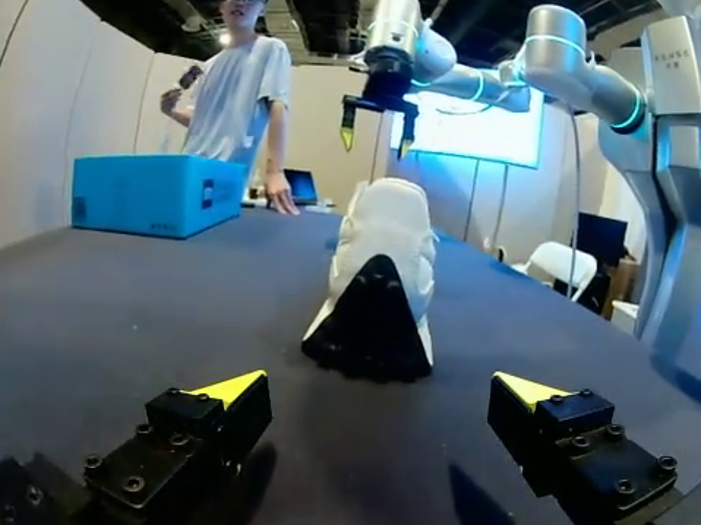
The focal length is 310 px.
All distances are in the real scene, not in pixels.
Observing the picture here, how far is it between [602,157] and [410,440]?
10.937 ft

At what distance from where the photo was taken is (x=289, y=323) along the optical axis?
0.830 ft

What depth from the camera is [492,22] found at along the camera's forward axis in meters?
2.911

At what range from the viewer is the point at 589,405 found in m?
0.058

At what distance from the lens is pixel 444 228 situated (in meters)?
2.315

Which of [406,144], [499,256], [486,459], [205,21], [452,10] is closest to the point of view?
[486,459]

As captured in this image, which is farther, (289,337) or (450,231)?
(450,231)

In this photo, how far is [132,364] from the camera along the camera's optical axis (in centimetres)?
15.3

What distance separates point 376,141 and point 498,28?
298.3 centimetres

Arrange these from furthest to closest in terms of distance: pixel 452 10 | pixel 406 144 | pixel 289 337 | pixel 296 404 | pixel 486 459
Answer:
pixel 452 10 > pixel 406 144 > pixel 289 337 > pixel 296 404 > pixel 486 459

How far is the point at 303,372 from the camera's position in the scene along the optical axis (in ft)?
0.622

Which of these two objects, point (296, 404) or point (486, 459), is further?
point (296, 404)

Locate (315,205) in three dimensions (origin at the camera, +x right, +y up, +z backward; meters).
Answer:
(-0.221, 0.353, -1.898)

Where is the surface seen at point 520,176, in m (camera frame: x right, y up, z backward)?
(1.342, 0.697, -2.136)

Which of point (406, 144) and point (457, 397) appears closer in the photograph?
point (457, 397)

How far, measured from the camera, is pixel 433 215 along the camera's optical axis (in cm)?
230.0

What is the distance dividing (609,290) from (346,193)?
2.358 meters

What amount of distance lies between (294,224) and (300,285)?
1.437 ft

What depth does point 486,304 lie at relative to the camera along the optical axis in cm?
35.9

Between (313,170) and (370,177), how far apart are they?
0.449 metres

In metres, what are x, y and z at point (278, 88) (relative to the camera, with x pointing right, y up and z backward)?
(-0.272, 0.622, -0.969)

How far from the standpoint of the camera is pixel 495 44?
10.806ft

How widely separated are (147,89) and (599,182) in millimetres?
4149
